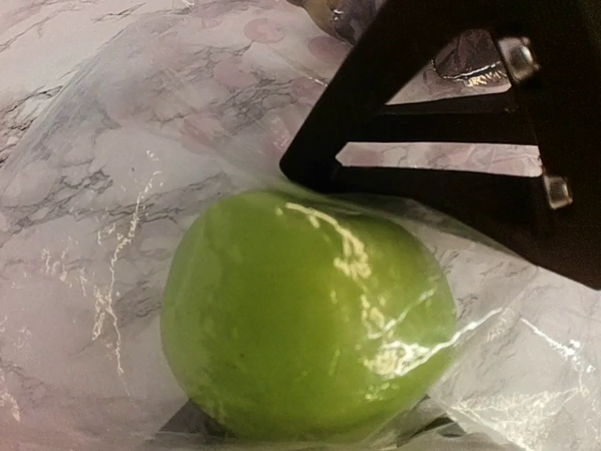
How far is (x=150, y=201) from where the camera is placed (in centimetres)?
11.7

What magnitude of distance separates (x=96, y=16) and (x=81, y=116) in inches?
3.74

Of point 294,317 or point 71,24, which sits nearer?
point 294,317

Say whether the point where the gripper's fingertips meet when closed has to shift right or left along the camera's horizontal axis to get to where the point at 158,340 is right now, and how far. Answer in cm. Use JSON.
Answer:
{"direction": "left", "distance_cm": 5.5}

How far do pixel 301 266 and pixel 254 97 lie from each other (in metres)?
0.105

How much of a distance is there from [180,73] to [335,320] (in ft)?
0.468

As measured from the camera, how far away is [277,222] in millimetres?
79

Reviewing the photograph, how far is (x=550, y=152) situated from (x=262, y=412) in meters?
0.082

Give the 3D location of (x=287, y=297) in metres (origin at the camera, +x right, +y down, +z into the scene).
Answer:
(-0.004, 0.015, 0.072)

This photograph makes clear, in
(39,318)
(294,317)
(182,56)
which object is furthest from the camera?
(182,56)

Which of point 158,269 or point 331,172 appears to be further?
point 158,269

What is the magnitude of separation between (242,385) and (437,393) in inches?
3.48

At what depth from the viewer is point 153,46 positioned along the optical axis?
0.472 feet

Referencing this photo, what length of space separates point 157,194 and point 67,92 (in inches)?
3.51

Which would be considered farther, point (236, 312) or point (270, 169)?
point (270, 169)

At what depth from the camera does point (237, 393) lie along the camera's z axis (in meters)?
0.074

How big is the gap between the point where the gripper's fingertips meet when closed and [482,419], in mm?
90

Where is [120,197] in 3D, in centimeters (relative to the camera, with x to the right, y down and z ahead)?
(-7.6, -1.4, 11.5)

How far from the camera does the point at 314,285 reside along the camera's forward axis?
0.071 m

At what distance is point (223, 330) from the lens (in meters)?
0.076

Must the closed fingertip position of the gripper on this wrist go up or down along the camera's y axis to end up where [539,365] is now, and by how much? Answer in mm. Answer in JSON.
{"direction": "down", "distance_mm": 19}

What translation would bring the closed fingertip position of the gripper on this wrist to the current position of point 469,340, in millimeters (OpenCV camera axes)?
(73, -4, 33)

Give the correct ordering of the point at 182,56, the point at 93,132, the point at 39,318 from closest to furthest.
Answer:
1. the point at 39,318
2. the point at 93,132
3. the point at 182,56

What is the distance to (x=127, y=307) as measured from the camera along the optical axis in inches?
4.05

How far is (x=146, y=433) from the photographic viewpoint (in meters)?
0.089

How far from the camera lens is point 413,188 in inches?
2.55

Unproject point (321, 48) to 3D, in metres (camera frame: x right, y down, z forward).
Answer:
(0.009, -0.108, 0.166)
